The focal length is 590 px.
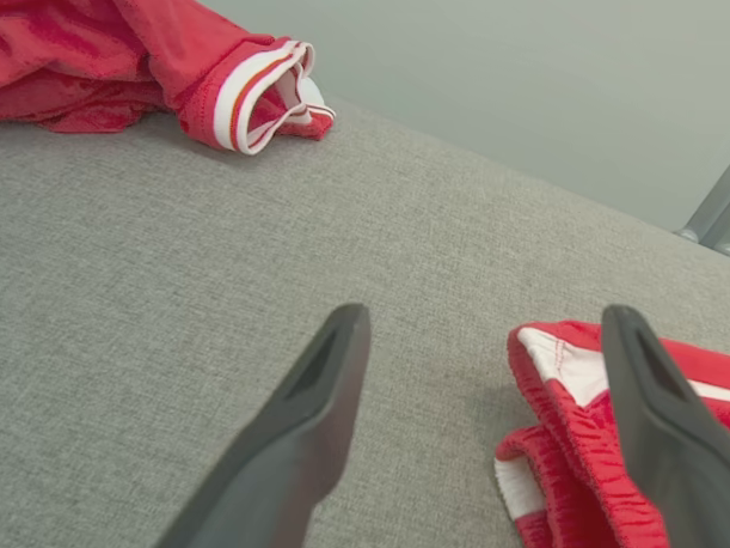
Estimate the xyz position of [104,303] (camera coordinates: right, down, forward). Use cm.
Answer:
(-8.9, 1.0, 22.0)

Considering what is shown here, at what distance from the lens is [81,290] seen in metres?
0.223

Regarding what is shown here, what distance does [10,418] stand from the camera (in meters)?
0.183

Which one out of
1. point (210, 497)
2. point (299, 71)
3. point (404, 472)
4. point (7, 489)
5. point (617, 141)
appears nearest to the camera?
point (210, 497)

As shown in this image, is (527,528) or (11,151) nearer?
(527,528)

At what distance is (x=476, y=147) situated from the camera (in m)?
0.700

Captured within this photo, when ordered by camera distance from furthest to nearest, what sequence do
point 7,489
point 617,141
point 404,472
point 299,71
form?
point 617,141
point 299,71
point 404,472
point 7,489

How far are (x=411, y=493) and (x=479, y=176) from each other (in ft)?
0.766

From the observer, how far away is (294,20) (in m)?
0.672

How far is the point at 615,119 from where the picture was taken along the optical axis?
2.066 ft

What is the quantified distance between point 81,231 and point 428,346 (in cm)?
14.1

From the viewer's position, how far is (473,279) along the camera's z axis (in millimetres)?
275

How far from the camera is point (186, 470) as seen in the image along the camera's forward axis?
18.0 centimetres

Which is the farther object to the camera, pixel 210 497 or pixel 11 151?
pixel 11 151

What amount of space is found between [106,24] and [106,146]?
0.054 meters

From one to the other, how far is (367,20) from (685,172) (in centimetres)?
40.3

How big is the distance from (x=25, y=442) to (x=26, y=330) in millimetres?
42

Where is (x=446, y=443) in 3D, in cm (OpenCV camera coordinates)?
(2.9, 5.9, 20.3)

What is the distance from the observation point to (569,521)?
0.164 metres

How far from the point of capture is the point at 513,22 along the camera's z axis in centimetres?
60.5

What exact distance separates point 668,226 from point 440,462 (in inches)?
24.41

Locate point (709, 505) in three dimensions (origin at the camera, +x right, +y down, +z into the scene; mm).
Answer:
(40, 27, 62)
